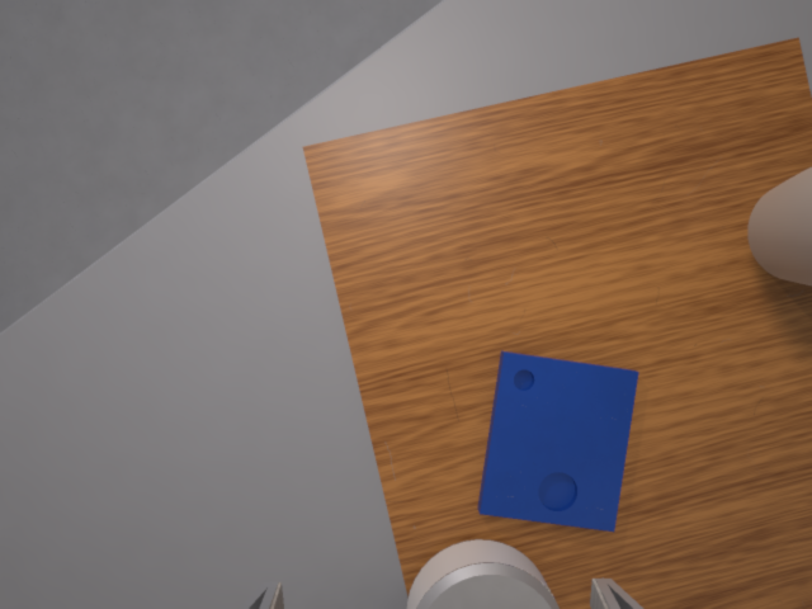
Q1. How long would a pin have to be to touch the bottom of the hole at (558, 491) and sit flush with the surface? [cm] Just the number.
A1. 0.4

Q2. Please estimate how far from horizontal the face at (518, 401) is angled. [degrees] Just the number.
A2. 0

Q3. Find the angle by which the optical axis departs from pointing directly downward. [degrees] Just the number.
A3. 2

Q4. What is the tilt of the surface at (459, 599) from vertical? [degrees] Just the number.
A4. 90

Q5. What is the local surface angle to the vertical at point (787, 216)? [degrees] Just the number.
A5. 8

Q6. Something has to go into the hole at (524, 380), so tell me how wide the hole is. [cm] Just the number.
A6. 1.2

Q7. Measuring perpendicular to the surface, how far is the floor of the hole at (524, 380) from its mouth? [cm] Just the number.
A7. 0.5

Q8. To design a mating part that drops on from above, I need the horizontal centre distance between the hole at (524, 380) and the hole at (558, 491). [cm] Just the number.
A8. 6.8

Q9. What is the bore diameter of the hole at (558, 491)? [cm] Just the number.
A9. 2.3

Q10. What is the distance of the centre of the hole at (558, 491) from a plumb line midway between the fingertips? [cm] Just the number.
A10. 9.7

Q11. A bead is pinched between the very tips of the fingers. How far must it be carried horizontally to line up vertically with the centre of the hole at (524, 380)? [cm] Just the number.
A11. 7.1

